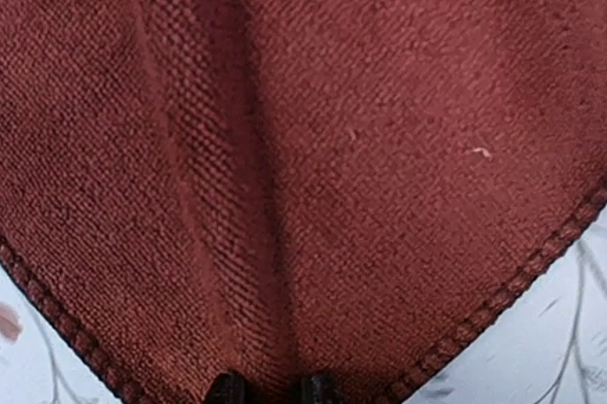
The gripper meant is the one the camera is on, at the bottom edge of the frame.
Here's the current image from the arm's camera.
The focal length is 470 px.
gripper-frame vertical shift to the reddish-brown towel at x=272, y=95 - up 6 cm
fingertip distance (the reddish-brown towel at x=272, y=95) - 6 cm
